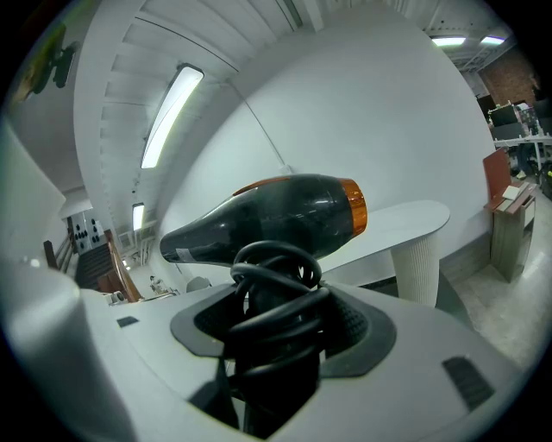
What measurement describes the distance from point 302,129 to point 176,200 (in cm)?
212.8

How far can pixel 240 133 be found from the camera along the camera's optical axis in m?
1.067

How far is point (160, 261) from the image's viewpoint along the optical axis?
11.262 ft

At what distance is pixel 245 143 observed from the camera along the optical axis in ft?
3.539

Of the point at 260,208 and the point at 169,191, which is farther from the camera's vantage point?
the point at 169,191

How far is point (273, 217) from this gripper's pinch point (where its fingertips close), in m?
0.055

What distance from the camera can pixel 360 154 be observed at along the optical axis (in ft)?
2.443

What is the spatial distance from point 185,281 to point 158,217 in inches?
69.56

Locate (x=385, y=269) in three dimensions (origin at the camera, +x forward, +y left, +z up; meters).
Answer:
(0.894, -0.929, -0.434)

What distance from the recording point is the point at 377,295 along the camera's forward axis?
0.064 m

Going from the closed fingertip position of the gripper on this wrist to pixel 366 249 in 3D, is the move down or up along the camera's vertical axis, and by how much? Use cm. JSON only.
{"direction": "down", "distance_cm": 7.9}

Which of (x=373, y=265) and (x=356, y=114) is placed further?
(x=373, y=265)

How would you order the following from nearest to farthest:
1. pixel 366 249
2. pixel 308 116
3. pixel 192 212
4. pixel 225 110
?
pixel 366 249, pixel 308 116, pixel 225 110, pixel 192 212

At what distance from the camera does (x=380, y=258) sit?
0.884 metres

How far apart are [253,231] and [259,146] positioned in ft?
3.757

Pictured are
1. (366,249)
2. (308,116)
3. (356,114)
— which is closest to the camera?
(366,249)

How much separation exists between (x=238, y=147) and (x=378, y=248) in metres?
1.308

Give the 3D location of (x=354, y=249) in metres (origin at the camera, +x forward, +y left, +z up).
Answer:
(0.562, -0.366, -0.141)

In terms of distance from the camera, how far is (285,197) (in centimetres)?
9.8

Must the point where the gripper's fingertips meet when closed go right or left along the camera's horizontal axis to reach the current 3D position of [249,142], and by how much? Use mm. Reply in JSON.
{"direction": "left", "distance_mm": 242}

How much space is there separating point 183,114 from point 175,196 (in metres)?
1.283

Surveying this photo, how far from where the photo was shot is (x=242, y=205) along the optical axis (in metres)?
0.101

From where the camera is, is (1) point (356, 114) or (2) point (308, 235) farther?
(1) point (356, 114)

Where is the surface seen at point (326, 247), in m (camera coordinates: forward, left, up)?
(0.104, -0.041, -0.023)

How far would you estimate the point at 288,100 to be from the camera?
2.668 ft

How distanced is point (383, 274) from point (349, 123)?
125.1cm

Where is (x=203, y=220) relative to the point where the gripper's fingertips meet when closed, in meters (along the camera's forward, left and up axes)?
(0.001, 0.059, 0.052)
